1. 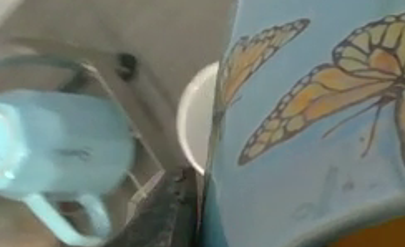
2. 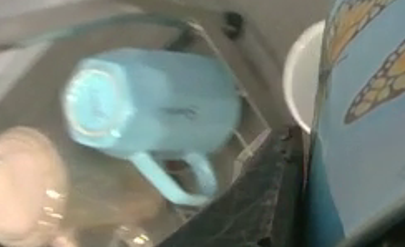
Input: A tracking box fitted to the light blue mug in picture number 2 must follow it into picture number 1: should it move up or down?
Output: Down.
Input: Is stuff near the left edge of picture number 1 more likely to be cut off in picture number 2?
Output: No.
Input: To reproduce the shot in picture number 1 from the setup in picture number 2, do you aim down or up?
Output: Up.
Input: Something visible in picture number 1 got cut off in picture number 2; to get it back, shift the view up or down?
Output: Up.
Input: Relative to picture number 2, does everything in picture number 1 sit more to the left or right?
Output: Left.
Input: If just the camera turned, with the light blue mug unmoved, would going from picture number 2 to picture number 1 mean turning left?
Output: No.
